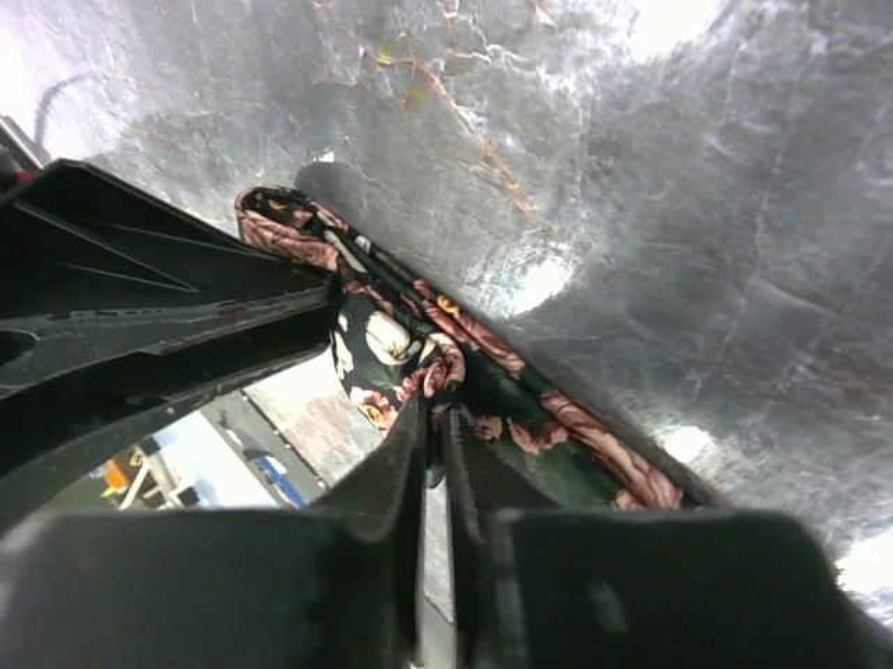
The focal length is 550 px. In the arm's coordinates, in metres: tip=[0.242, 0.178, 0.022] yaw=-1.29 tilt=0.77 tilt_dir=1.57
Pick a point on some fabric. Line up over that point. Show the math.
Fabric: at (405, 340)
Spot straight below the gripper: (471, 384)
Gap right in the image: about -0.010 m
Gap up in the image: about 0.020 m
Image right, in the arm's axes = (cos(yaw), sin(yaw)) = (cos(-1.29), sin(-1.29)) = (0.277, -0.961)
Image up, in the arm's axes = (-sin(yaw), cos(yaw)) = (0.961, 0.277)
Move = gap right * image right + gap up * image up = -0.010 * (0.277, -0.961) + 0.020 * (0.961, 0.277) = (0.016, 0.015) m
Target = tip + move = (0.242, 0.178) + (0.016, 0.015) = (0.258, 0.193) m
Length of the move = sqrt(0.016^2 + 0.015^2) = 0.022 m
Already lined up (within 0.02 m)? 0.022 >= 0.02, so no
